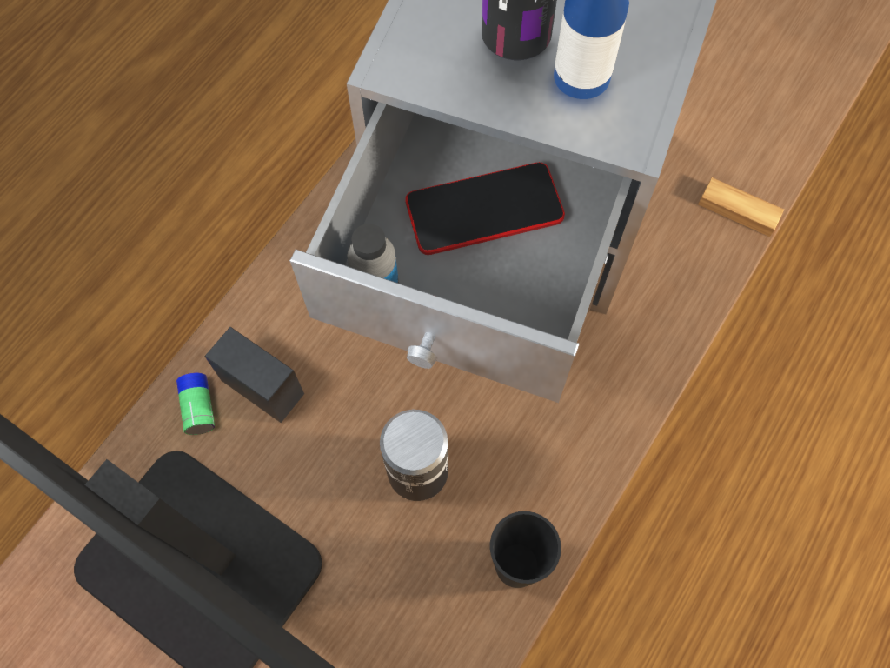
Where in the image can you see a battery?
(195, 404)

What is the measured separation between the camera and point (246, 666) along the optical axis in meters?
0.906

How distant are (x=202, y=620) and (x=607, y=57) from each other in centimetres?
66.9

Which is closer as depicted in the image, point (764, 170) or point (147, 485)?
point (147, 485)

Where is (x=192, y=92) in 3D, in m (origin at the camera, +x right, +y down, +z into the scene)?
(-0.593, -0.566, 2.136)

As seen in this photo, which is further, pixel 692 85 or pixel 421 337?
pixel 692 85

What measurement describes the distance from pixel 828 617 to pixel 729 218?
0.938m

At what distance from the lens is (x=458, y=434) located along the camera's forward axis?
1007 mm

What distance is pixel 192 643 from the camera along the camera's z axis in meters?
0.915

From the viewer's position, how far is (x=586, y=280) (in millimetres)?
907

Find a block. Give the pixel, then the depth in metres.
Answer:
[740,207], 1.095 metres

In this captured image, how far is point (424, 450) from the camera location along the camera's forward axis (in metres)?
0.875

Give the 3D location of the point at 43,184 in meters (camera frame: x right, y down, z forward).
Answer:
(-0.900, -0.335, 2.041)

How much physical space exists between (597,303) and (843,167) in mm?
1271

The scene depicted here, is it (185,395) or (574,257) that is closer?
(574,257)

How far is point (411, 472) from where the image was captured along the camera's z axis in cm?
86.9

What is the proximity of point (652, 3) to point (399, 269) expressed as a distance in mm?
352

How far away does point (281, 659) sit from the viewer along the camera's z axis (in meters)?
0.476

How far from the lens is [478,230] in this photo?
3.019 ft
